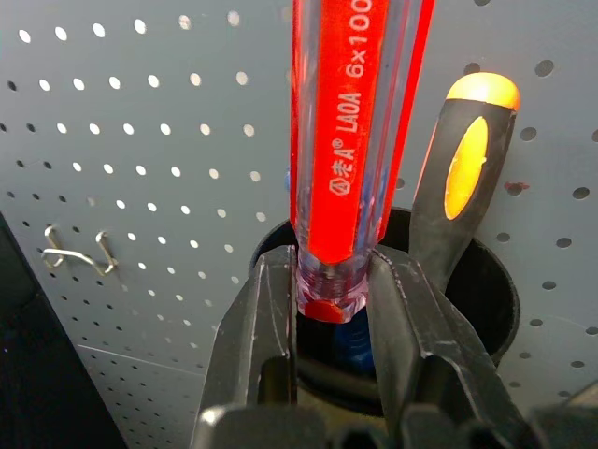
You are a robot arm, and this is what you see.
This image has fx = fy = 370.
<question>Estimate the distance between the camera and the point at x=153, y=356. In centimeters, please. Roughly is fine. Leave out the unit.</question>
<answer>33</answer>
<question>the depth at the point at x=14, y=101 (centimeters)? Roughly is fine. Leave out the unit.</question>
<answer>22</answer>
<question>Estimate the distance between the camera and the point at x=51, y=181. In centimeters, please. Roughly is fine. Leave out the unit.</question>
<answer>25</answer>
<question>Which object lies further away from the lens, the point at x=434, y=333 or the point at x=342, y=282?</question>
<answer>point at x=342, y=282</answer>
<question>Looking at this photo, is the point at x=232, y=78 farther from the camera than the point at x=460, y=352? Return a boolean.</question>
<answer>true</answer>
<question>how far between the point at x=153, y=356 and the point at x=434, y=333
In centimeters, please. Roughly is fine. Leave out the unit.</question>
<answer>32</answer>
